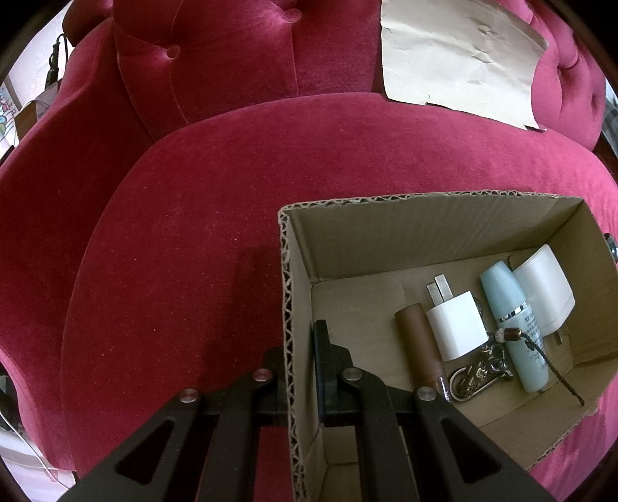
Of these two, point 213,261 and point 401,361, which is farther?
point 213,261

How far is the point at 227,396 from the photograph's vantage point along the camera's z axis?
0.064 m

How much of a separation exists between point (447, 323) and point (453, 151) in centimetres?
17.9

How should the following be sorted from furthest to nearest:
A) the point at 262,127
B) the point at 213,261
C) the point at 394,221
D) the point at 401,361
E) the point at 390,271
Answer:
the point at 262,127 → the point at 213,261 → the point at 390,271 → the point at 401,361 → the point at 394,221

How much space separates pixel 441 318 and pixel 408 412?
5.8cm

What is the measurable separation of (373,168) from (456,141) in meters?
0.115

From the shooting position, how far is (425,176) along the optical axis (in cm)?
17.2

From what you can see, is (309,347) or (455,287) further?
(455,287)

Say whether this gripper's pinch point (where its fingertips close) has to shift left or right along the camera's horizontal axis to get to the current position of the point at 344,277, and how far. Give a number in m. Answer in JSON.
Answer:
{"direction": "right", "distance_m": 0.022}

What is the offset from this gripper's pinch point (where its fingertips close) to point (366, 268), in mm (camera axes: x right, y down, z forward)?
(33, -32, 2)

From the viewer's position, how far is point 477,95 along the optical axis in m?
0.213

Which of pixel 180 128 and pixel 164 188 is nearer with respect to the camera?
pixel 164 188

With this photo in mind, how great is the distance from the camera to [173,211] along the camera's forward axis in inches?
7.56

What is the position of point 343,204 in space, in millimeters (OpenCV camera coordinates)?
(13, -22, 85)

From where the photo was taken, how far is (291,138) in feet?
0.705

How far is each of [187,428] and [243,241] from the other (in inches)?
5.15

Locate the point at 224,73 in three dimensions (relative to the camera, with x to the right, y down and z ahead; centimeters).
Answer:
(-12.0, -27.3, 24.3)

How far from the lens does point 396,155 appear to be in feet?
0.611

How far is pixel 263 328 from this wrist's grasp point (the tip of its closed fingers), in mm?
26

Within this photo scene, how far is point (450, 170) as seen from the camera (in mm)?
172

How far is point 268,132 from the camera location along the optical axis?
0.228 meters

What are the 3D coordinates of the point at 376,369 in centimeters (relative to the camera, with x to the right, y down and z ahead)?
(3.6, 5.6, 11.6)

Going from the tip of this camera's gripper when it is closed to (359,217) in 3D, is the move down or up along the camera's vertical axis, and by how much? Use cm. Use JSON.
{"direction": "up", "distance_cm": 5.3}

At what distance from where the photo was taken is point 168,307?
0.147 m

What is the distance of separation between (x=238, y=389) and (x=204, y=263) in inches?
4.42

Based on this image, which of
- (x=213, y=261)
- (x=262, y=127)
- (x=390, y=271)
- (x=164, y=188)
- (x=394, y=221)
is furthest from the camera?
(x=262, y=127)

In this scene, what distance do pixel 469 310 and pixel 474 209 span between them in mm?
50
